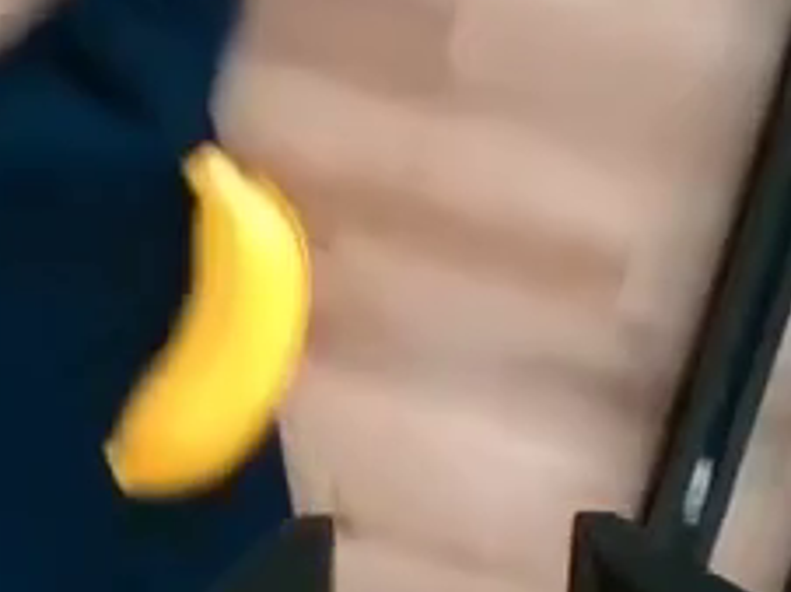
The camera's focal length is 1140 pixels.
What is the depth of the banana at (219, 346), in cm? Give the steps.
Actual size ≈ 9.4 cm
Edge pixels: (178, 495), (265, 181)
Size in pixels = sqrt((265 - 178)^2 + (495 - 181)^2) = 326 px
Distance from the camera = focal length * actual size / size in pixels = 1140 * 9.4 / 326 = 32.9 cm
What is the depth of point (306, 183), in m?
0.344
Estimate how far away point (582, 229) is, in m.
0.348
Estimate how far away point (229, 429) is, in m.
0.323
